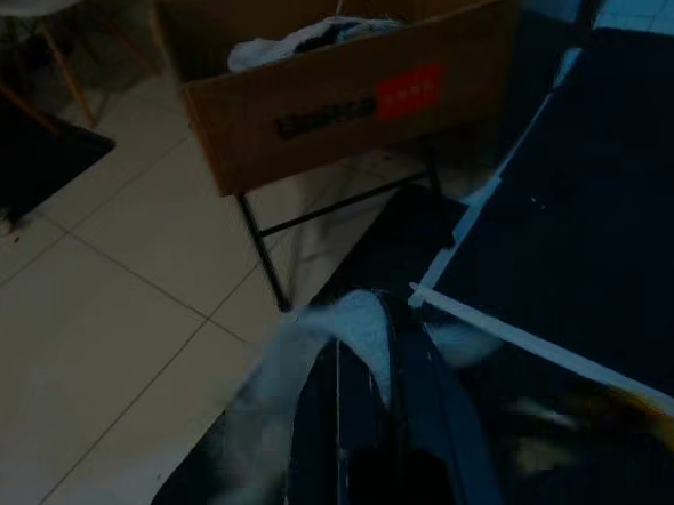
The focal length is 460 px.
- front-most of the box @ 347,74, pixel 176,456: the box @ 347,74
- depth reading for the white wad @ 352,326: 8.9 cm
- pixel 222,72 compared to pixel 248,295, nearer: pixel 222,72
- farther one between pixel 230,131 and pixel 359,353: pixel 230,131
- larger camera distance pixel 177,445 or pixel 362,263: pixel 362,263
